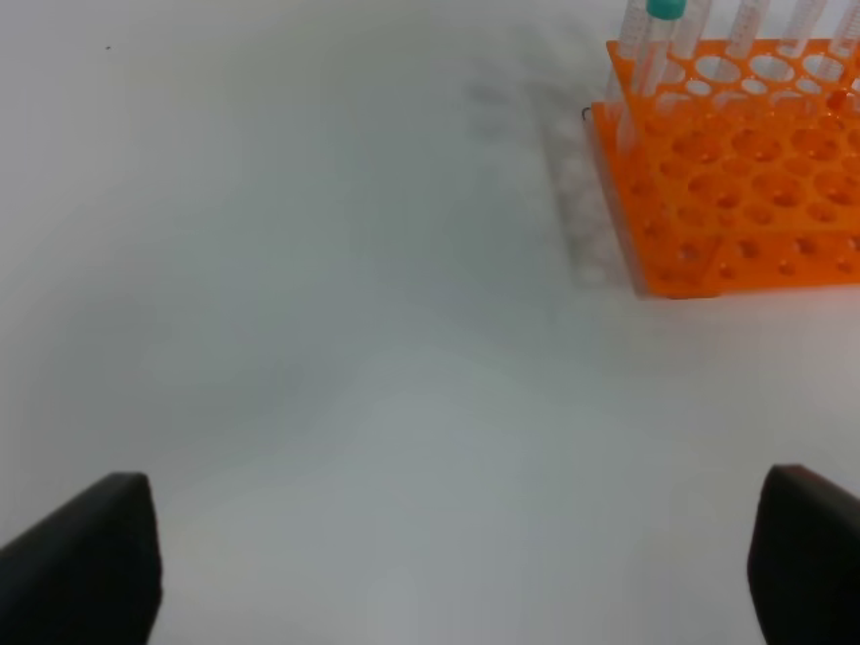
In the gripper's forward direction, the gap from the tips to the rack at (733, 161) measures 28.8 cm.
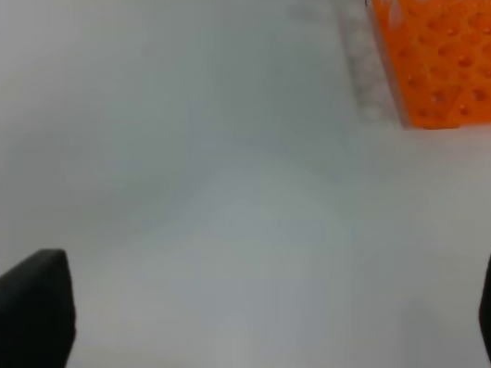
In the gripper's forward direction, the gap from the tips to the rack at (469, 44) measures 28.0 cm.
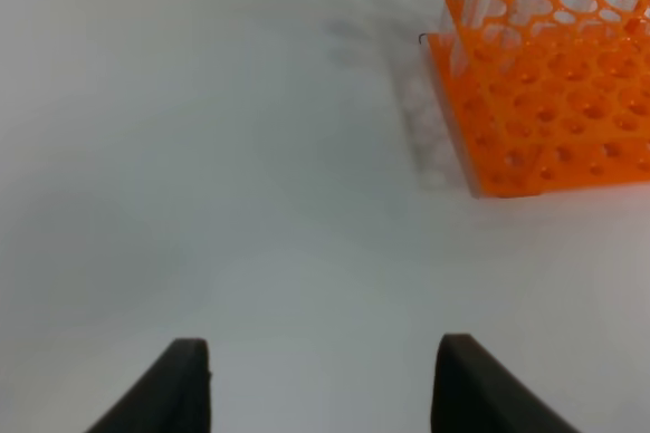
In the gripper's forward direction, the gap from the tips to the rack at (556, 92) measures 27.8 cm.
